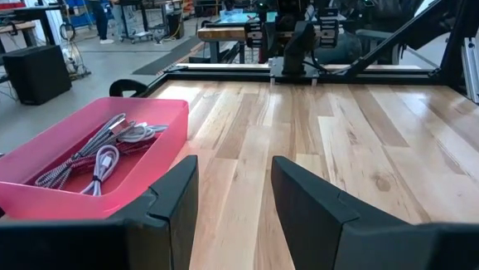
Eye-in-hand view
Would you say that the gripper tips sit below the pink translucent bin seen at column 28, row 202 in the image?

No.

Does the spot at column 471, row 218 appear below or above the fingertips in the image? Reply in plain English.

The spot at column 471, row 218 appears below the fingertips in the image.

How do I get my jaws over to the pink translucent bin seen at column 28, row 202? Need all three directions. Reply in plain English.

Shift 8.7 inches to the left, 5.0 inches down and 5.9 inches forward.

